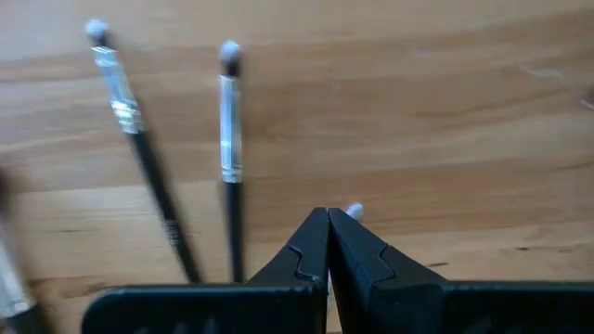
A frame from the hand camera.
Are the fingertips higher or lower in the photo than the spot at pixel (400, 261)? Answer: The fingertips are higher in the photo.
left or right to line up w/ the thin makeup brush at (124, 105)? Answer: Left, no doubt.
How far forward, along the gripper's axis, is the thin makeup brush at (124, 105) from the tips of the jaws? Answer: Roughly 2.0 cm.
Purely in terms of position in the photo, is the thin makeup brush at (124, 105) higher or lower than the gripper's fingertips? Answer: The thin makeup brush at (124, 105) is higher in the photo.
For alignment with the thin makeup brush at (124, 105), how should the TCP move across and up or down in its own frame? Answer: You'd move 7.8 cm to the left and 3.8 cm up.
